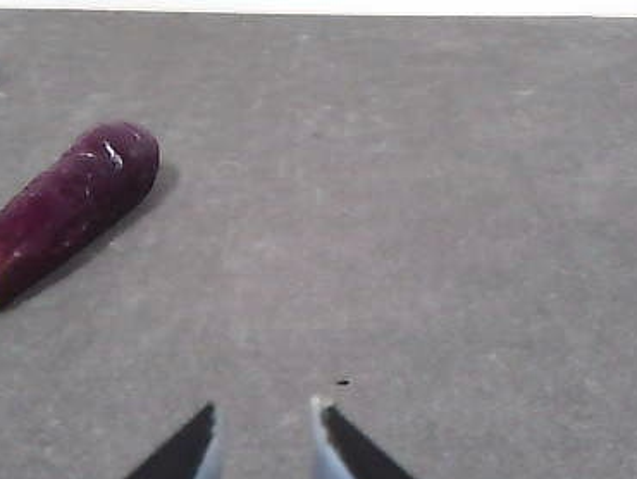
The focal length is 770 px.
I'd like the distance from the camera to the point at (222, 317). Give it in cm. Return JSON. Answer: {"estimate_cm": 34.2}
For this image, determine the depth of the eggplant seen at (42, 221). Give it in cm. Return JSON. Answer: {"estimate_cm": 35.2}
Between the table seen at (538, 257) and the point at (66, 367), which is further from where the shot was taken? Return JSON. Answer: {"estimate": "table seen at (538, 257)"}
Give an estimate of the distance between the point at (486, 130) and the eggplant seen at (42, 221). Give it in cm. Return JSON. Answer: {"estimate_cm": 31.0}
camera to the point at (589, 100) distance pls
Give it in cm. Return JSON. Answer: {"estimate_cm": 58.9}
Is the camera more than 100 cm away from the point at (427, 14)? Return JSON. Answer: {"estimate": false}
